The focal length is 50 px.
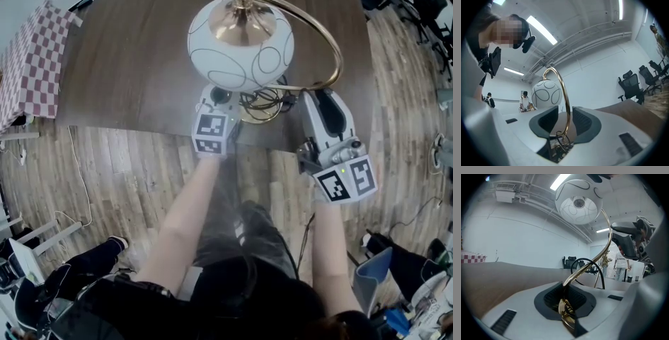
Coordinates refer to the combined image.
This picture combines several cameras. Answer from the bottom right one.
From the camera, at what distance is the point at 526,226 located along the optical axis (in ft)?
4.23

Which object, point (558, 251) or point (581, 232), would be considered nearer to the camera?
point (558, 251)

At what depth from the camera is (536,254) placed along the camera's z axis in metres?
1.55

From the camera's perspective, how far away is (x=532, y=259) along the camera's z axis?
1.48 m

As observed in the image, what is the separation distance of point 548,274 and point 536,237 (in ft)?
5.51

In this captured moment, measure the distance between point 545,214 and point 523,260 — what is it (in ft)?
6.99

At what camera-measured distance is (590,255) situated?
11.804 feet

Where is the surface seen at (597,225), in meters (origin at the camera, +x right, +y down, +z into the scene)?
(2.010, -1.991, 2.411)

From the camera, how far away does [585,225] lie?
2883mm

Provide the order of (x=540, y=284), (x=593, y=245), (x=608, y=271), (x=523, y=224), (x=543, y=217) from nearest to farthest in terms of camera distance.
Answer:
(x=540, y=284) → (x=523, y=224) → (x=543, y=217) → (x=608, y=271) → (x=593, y=245)

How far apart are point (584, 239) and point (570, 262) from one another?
9.160 feet

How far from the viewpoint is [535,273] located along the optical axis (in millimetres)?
353

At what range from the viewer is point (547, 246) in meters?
1.81

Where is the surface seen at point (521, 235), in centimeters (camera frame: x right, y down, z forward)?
(-139.9, -71.2, 121.2)

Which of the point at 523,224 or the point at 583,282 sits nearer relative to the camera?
the point at 583,282

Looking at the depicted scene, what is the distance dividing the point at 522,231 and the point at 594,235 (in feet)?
14.67

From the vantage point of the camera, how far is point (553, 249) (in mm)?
1981
